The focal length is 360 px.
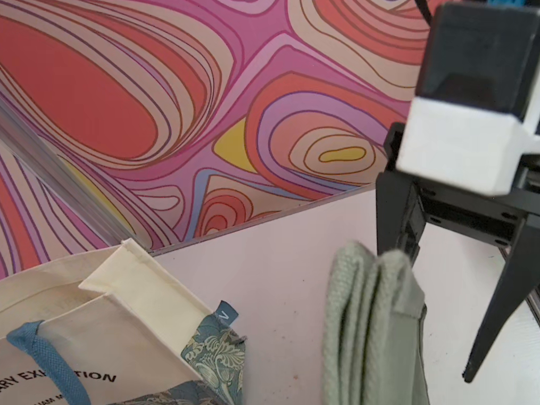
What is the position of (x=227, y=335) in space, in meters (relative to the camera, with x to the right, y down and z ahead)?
(-0.055, 0.177, 0.521)

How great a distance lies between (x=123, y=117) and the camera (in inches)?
28.11

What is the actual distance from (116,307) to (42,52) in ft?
1.529

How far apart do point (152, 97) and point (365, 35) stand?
1.225 feet

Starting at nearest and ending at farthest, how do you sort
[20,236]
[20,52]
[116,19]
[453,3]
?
[453,3] < [116,19] < [20,52] < [20,236]

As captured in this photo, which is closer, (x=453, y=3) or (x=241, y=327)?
(x=453, y=3)

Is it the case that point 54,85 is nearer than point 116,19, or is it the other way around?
point 116,19

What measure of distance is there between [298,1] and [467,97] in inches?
20.96

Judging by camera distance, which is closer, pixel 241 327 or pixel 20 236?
pixel 241 327

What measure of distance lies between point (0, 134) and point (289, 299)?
1.834 feet

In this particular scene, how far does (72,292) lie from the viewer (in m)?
0.481

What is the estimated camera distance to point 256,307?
598mm

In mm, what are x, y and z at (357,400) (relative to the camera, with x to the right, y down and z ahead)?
(20, 42, 75)

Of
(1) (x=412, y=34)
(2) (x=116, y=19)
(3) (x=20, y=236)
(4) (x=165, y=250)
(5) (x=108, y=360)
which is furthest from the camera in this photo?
(4) (x=165, y=250)

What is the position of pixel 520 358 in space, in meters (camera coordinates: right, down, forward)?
(0.296, 0.174, 0.362)

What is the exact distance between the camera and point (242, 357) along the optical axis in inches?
20.75

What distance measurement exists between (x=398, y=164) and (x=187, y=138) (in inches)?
25.58

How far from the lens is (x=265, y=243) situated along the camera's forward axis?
2.294 ft

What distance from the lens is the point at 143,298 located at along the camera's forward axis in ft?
1.380

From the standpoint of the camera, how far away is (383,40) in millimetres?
579

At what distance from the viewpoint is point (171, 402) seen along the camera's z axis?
0.465 m

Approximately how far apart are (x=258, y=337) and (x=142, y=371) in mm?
179

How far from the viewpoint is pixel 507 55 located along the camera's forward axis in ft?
0.287
